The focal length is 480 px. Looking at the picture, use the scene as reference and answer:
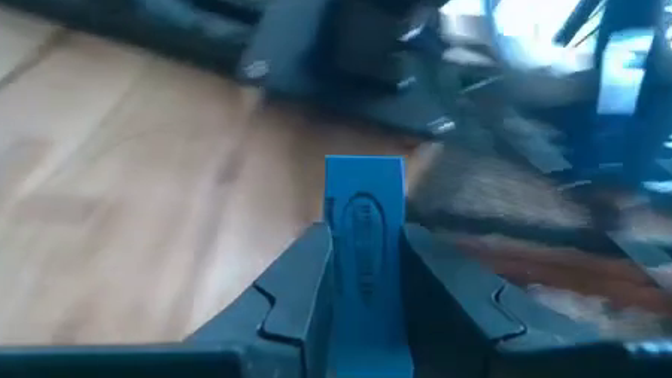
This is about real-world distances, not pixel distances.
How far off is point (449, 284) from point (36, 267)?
0.576 ft

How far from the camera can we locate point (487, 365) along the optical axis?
0.062m

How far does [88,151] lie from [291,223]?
0.104 meters

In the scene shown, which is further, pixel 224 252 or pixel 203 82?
pixel 203 82

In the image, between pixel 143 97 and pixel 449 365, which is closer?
pixel 449 365

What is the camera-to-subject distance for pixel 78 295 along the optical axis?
0.186 meters

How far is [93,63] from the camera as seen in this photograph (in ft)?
0.871

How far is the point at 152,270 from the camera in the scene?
0.201 metres

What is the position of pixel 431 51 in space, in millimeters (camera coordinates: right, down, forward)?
(61, -89, 307)

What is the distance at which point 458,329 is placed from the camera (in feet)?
0.233

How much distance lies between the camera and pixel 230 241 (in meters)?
0.220

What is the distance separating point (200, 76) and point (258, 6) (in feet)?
0.220

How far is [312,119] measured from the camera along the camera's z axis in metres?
0.289

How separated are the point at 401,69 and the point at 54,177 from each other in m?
0.194

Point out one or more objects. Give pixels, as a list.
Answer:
- organizer (537, 176)

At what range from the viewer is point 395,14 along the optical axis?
250mm

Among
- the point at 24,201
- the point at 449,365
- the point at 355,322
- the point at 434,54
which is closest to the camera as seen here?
the point at 449,365

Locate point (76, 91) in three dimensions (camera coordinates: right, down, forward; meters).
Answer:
(-0.138, -0.052, 0.249)
